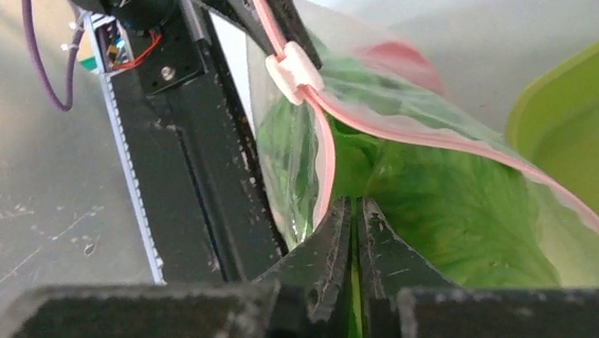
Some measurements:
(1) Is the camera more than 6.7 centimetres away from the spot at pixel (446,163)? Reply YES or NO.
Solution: YES
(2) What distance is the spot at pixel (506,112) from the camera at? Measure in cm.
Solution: approximately 40.7 centimetres
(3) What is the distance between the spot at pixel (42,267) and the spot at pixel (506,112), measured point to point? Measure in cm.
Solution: approximately 49.5 centimetres
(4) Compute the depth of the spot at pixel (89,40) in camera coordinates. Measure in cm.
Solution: approximately 55.9 centimetres
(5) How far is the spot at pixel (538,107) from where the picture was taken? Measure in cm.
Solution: approximately 34.9 centimetres
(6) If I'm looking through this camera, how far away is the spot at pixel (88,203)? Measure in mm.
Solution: approximately 510 millimetres
